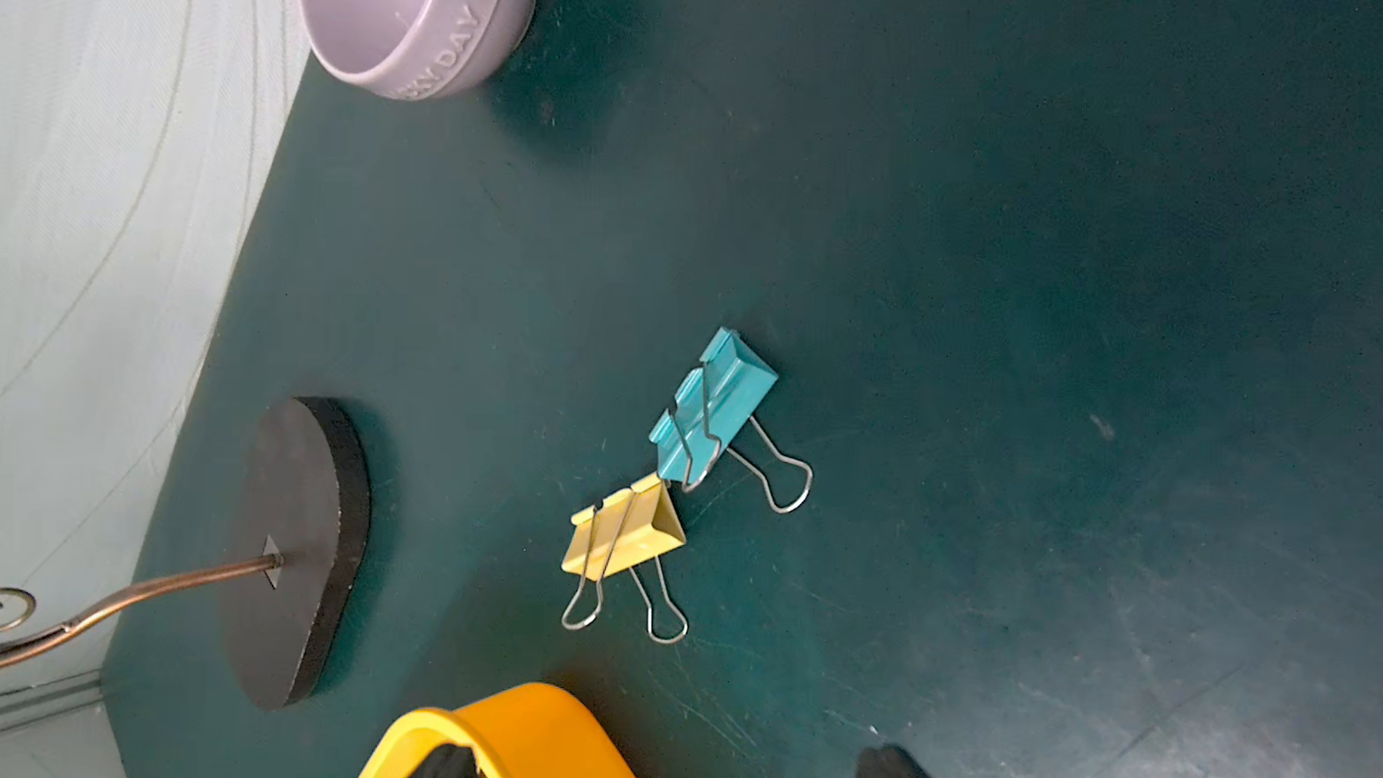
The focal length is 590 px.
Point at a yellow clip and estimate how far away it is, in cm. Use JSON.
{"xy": [649, 535], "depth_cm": 22.7}
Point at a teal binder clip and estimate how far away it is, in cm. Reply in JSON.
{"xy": [726, 385], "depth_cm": 21.3}
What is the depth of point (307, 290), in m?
0.40
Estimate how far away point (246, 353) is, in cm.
45.5
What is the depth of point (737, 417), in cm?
21.8
